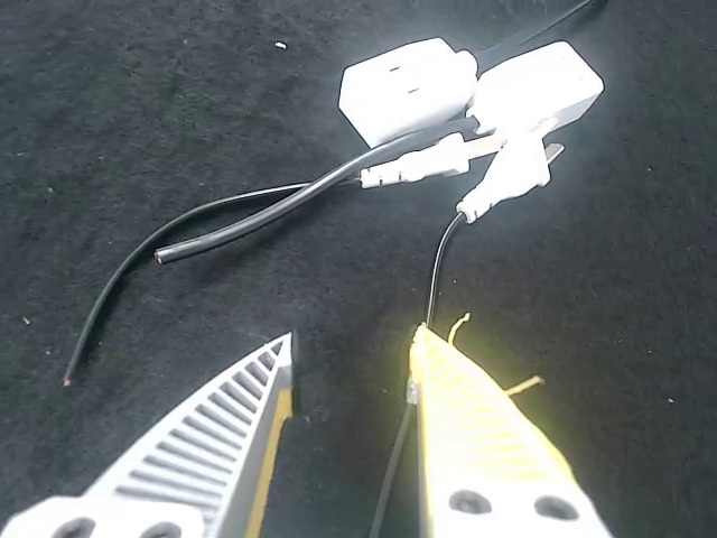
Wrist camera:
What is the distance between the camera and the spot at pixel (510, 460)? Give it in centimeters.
8.3

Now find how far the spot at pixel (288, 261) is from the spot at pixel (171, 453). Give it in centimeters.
9.6

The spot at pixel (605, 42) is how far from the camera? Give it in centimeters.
24.5

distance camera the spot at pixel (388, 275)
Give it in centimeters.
17.9

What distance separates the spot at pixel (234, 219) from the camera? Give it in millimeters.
180

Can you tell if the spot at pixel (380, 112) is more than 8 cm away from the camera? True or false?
true

